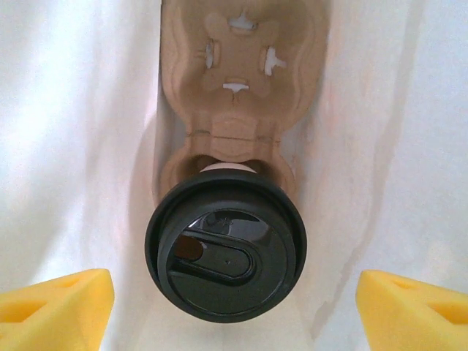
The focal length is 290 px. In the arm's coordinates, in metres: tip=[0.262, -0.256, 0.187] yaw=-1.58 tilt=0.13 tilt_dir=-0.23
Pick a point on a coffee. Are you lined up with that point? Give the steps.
Coffee: at (224, 252)
Spot straight below the gripper: (231, 220)
Error right in the image ≈ -0.004 m
Error up in the image ≈ -0.017 m
Image right, in the arm's axes = (cos(yaw), sin(yaw)) = (cos(-1.58), sin(-1.58)) = (-0.009, -1.000)
Image up, in the arm's axes = (-sin(yaw), cos(yaw)) = (1.000, -0.009)
Move = error right × image right + error up × image up = -0.004 × (-0.009, -1.000) + (-0.017) × (1.000, -0.009) = (-0.017, 0.004) m
New position = tip + move = (0.262, -0.256) + (-0.017, 0.004) = (0.245, -0.252) m
Distance to move = √((-0.017)² + 0.004²) = 0.017 m
Lined up (within 0.02 m)? 0.017 < 0.02, so yes
